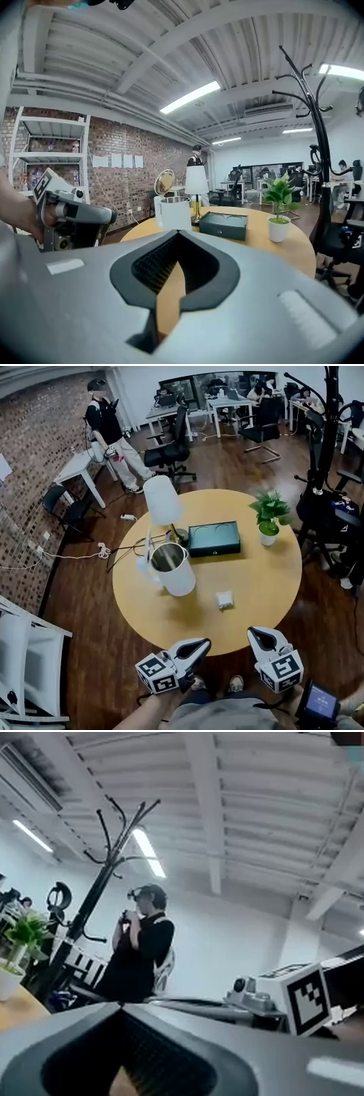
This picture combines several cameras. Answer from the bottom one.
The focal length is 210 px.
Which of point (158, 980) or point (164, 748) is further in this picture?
point (164, 748)

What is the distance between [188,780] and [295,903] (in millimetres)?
2623

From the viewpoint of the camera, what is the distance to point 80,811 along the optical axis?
10.506 feet

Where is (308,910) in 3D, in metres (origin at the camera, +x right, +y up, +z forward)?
(2.091, 0.036, 3.461)

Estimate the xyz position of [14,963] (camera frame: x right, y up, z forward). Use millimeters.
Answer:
(-483, -161, 490)

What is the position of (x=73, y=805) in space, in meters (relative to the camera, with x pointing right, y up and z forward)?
(-1.811, 1.935, 3.077)

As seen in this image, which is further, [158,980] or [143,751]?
[143,751]

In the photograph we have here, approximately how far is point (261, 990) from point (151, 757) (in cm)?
246.9

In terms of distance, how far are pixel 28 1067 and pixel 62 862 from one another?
5302 mm

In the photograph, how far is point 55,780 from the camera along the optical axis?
2.523 m

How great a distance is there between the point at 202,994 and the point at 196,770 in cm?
305.4

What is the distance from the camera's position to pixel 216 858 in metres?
2.929

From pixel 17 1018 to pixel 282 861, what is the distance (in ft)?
10.705

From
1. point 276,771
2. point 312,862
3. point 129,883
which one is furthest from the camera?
point 129,883

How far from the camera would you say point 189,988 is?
134.84 inches

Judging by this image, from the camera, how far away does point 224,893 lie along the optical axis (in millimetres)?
3891

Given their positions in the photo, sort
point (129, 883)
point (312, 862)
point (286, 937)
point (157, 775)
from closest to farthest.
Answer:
point (157, 775), point (312, 862), point (286, 937), point (129, 883)

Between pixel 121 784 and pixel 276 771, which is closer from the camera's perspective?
pixel 276 771

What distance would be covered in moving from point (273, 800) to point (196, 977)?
2.696 meters

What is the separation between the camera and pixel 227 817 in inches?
99.34

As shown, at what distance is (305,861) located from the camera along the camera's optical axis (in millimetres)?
2730

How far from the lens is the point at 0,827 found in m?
3.411

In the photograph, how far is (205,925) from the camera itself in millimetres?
3744
